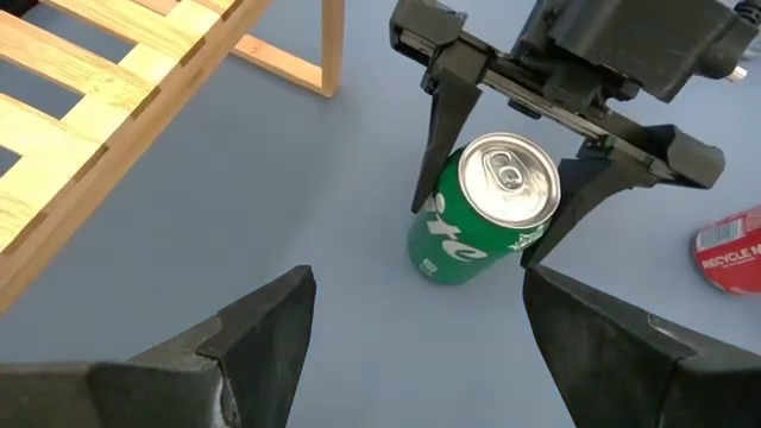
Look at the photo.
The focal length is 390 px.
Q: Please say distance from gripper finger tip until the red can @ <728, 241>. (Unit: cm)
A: 34.5 cm.
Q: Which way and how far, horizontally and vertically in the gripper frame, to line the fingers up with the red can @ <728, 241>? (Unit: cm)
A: 27.5 cm to the right and 7.1 cm down.
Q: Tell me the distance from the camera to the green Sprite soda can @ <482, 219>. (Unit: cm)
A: 19.3 cm.
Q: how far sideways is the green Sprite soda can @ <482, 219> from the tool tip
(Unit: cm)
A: 3.9 cm to the right.
